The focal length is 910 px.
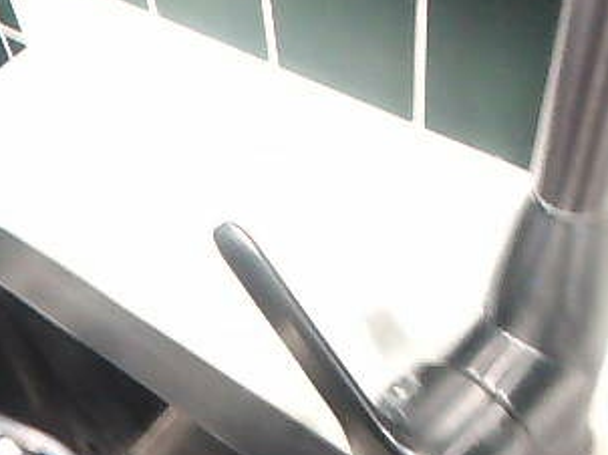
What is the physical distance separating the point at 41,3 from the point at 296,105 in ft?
0.589

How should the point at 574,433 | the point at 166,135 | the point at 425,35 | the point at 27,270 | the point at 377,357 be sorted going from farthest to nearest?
the point at 166,135, the point at 27,270, the point at 377,357, the point at 425,35, the point at 574,433

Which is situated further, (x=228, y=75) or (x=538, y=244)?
(x=228, y=75)

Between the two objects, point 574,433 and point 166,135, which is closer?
point 574,433

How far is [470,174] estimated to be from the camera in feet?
1.244

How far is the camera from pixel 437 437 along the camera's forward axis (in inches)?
10.19

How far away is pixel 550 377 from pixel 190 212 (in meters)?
0.216

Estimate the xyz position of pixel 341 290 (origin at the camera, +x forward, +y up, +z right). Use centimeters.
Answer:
(40.8, -2.8, 1.6)

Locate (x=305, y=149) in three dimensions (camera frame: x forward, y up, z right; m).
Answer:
(0.435, 0.037, 0.000)

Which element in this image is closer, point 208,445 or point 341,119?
point 208,445

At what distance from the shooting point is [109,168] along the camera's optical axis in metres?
0.469

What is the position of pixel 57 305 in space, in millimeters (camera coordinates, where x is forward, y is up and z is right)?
(409, -35, -112)

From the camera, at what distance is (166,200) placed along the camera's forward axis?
45.1 centimetres

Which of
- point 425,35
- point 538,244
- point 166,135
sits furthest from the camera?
point 166,135

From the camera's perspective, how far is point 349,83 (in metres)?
0.400

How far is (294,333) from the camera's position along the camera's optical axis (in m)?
0.254

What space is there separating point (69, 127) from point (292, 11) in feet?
0.534

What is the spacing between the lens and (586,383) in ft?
0.957

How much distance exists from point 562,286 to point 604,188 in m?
0.037

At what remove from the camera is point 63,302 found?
410 mm

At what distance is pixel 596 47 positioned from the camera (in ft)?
0.657

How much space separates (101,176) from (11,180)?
4.8 cm

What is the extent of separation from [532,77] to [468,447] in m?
0.141
